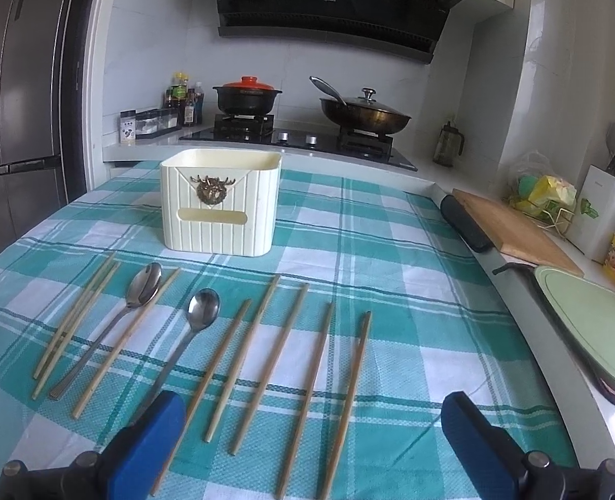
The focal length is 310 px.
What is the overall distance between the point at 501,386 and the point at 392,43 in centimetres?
127.3

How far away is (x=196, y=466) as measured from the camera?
0.17m

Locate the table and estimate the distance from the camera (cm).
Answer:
(418, 263), 48.7 cm

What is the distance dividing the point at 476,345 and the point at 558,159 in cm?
83.5

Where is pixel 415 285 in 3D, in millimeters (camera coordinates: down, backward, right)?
(48, -429, 156)

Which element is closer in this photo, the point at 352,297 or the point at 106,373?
the point at 106,373

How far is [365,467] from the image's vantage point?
18.9 cm

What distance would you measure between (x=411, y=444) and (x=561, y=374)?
8.00 inches

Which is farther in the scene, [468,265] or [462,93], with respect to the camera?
[462,93]

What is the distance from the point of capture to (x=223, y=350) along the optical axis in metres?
0.28

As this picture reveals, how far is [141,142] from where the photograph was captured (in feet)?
2.93

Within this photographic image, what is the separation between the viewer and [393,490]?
17.2 cm

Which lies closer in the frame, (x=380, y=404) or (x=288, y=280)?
(x=380, y=404)

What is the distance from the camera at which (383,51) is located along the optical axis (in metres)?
1.08

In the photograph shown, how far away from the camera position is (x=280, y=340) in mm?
299

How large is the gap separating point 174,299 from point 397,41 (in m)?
1.27

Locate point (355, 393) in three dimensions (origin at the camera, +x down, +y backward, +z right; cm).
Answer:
(12.3, -24.9, 4.2)

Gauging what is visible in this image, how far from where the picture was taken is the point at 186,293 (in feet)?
1.14
